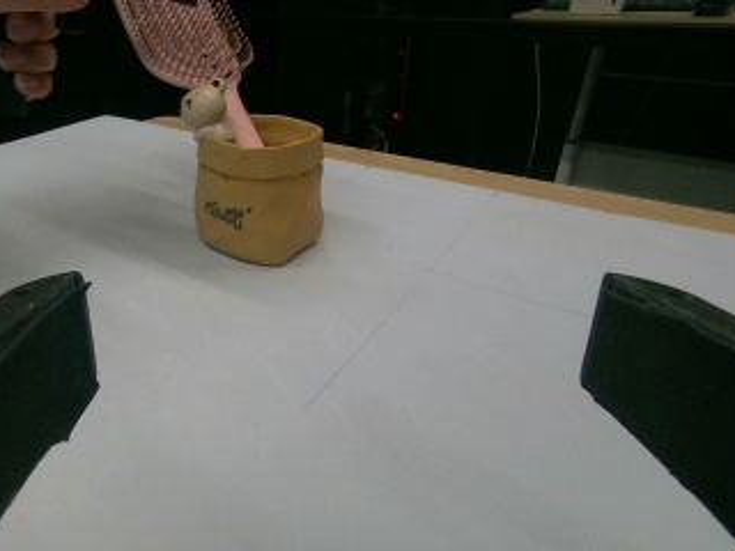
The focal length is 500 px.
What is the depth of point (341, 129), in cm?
177.5
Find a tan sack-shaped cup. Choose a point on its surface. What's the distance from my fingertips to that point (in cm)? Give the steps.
Where the fingertips would meet: at (335, 304), depth ≈ 11.2 cm
Tan sack-shaped cup: at (258, 189), depth ≈ 28.9 cm
Forward = object depth - fingertip depth = 28.9 - 11.2 = 17.7 cm
Right of the fingertips ≈ -3.0 cm
Down from the fingertips ≈ -5.6 cm
Distance = sqrt(forward^2 + right^2 + down^2) = sqrt(17.7^2 + (-3.0)^2 + (-5.6)^2) = 18.8 cm
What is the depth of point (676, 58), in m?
1.315
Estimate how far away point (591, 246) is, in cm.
32.6
